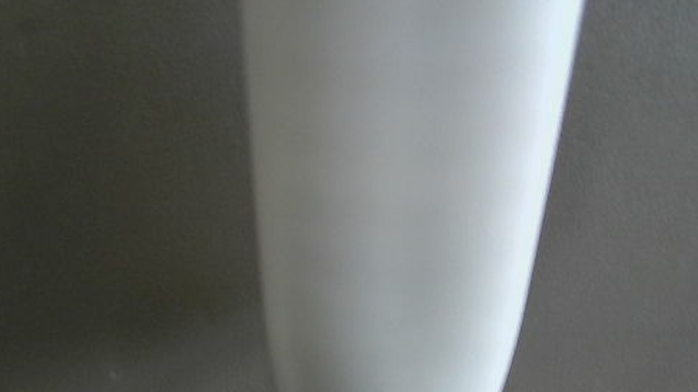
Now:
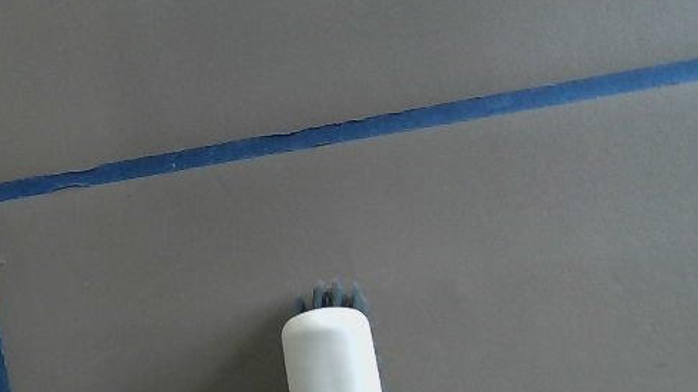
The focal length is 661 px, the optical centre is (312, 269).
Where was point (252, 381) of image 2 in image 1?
out of view
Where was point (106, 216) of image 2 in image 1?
out of view
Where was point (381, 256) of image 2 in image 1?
out of view
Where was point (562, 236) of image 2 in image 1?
out of view
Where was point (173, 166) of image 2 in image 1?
out of view
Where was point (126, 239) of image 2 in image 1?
out of view
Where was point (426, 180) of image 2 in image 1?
out of view
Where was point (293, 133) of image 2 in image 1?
out of view
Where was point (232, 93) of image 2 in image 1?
out of view
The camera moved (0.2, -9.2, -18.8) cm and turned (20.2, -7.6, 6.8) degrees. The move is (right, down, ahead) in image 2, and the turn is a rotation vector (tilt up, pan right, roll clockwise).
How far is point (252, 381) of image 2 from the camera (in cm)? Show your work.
Match in image 1: out of view, so can't triangulate
Depth ≈ 34.7 cm
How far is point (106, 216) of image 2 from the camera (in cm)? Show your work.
Match in image 1: out of view, so can't triangulate
Depth ≈ 34.7 cm
